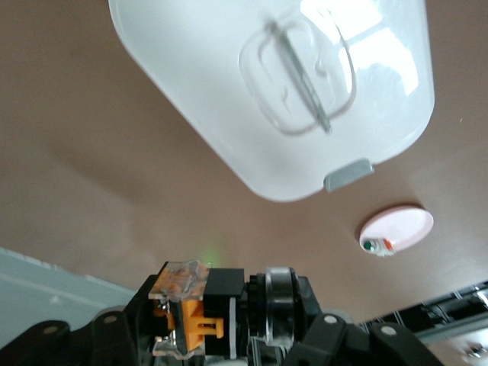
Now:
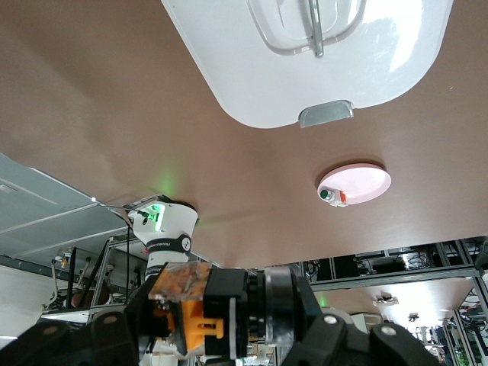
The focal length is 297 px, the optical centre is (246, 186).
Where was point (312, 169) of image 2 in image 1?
[348, 224]
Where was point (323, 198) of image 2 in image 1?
[368, 250]
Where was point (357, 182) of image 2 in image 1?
[399, 226]
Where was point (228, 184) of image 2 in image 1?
[269, 255]
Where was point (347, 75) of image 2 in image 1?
[357, 138]
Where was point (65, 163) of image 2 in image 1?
[116, 266]
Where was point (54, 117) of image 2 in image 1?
[104, 227]
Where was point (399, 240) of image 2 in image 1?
[466, 278]
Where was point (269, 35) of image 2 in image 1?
[280, 124]
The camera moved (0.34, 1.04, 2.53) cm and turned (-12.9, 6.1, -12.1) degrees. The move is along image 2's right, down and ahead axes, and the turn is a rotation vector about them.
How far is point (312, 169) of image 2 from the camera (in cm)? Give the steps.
In image 1: (348, 224)
Lens distortion: small
Corrected for the turn = (348, 224) rotated by (12.9, -6.1, 12.1) degrees = (310, 174)
Parallax in y = 174 − 169 = 5 px, too small to triangulate
Estimated depth ≈ 71.8 cm
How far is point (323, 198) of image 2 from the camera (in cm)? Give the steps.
In image 1: (368, 250)
Lens distortion: small
Corrected for the turn = (368, 250) rotated by (12.9, -6.1, 12.1) degrees = (321, 201)
Parallax in y = 201 − 198 = 3 px, too small to triangulate
Estimated depth ≈ 78.3 cm
